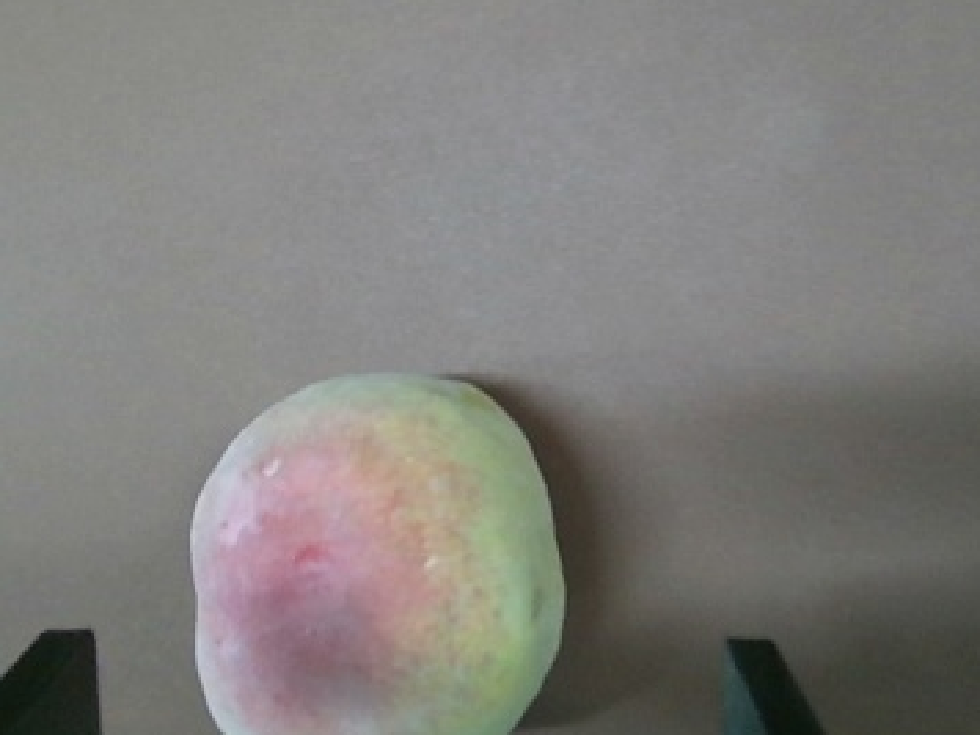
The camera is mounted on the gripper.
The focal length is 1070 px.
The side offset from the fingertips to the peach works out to 7 millimetres to the left.
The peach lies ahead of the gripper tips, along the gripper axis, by 16 millimetres.
